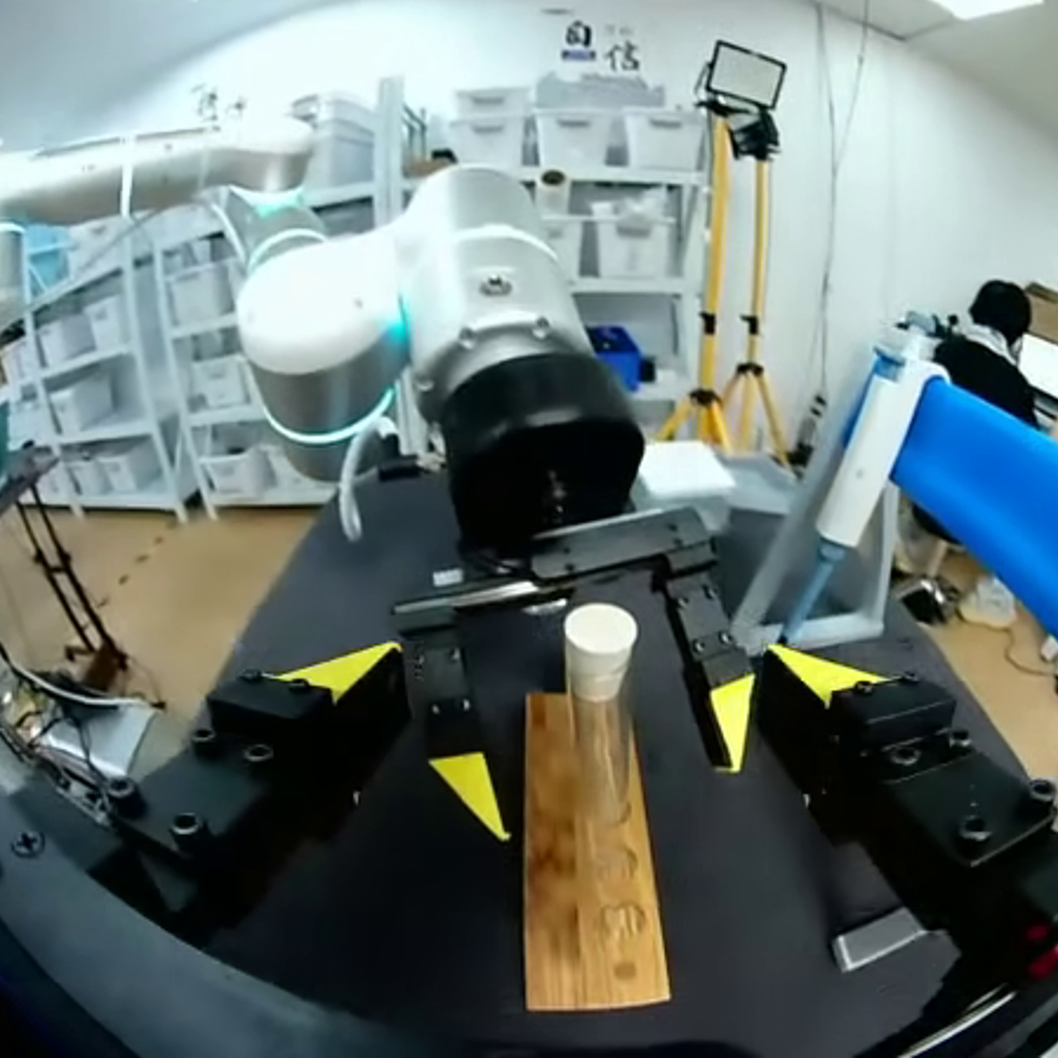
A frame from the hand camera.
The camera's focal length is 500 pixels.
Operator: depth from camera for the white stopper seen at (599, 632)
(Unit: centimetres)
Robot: 14.4
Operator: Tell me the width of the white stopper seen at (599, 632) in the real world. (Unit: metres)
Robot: 0.019
